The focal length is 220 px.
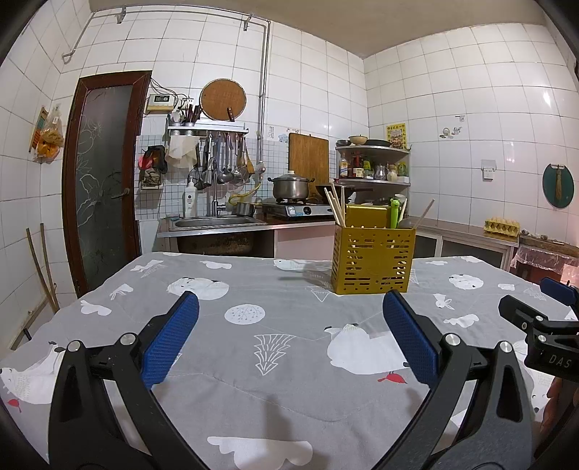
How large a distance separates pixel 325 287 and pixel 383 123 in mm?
2358

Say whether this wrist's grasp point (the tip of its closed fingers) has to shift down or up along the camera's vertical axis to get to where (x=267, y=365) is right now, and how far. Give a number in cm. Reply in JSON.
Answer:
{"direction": "down", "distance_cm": 11.5}

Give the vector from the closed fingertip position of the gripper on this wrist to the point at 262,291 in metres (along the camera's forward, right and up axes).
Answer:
(0.272, -0.049, -0.080)

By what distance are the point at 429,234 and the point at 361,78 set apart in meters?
2.084

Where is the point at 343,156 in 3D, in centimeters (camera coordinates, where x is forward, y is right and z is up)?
(212.3, 54.0, 74.4)

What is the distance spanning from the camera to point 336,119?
2.055 metres

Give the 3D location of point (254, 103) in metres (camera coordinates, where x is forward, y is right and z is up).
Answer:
(1.605, -0.285, 1.039)

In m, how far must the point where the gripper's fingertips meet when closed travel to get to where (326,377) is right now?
0.143

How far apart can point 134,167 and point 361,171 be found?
6.338 ft

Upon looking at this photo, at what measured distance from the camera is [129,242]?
1.300m

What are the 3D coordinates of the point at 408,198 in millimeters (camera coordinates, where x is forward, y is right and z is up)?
(1999, 1188, 316)

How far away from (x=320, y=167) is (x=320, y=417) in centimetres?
201.9

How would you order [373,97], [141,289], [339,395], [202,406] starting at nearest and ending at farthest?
[202,406] → [339,395] → [141,289] → [373,97]

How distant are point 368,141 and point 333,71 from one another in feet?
3.035

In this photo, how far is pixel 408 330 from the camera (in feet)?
0.254

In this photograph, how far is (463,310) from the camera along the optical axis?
0.965 ft

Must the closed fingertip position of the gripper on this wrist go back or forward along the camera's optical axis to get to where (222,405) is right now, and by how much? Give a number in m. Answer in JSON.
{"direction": "forward", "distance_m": 0.020}

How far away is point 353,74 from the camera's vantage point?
2.107 metres

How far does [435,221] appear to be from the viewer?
5.140 feet

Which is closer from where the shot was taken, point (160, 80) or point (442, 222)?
point (160, 80)

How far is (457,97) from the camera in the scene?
132.7 centimetres

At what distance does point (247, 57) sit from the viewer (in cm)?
148.1

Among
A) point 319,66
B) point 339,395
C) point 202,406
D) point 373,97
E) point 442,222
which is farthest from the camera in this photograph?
point 373,97

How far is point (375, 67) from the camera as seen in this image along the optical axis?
2022mm

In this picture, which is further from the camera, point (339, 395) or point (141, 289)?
point (141, 289)

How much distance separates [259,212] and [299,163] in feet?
1.922

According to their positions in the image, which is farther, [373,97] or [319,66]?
[373,97]
